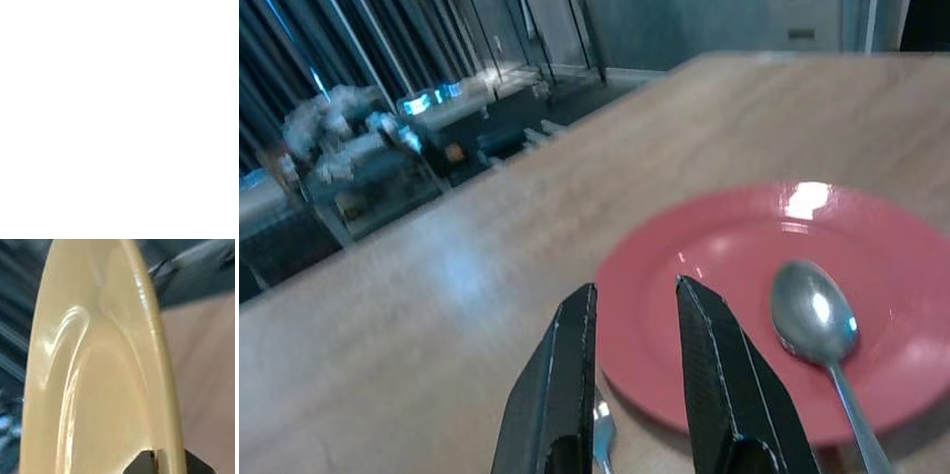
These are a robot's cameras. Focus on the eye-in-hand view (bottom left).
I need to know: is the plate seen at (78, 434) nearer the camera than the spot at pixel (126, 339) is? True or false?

false

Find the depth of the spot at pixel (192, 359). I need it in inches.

approximately 16.9 in

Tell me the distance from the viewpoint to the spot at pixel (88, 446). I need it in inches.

approximately 7.1 in

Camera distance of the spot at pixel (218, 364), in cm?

approximately 37.8 cm

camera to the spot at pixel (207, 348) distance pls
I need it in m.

approximately 0.416 m

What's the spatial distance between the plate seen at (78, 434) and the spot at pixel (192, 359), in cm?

approximately 25.3 cm

